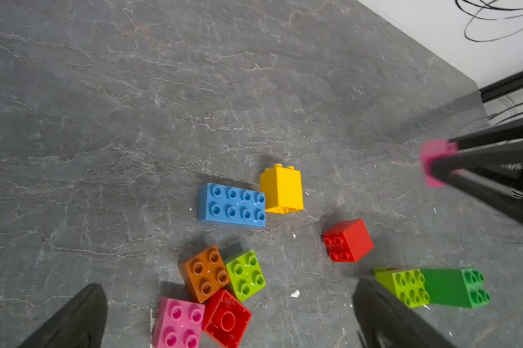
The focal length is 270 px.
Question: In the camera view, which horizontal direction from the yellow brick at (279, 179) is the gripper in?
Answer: left

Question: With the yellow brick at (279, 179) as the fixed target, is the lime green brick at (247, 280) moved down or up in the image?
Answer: up

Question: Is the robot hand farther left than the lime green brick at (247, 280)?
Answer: yes

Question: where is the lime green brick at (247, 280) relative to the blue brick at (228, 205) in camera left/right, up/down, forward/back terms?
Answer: 0.7 inches right / 2.3 inches down / 0.5 inches back

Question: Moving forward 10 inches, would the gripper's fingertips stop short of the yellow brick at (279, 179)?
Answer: no

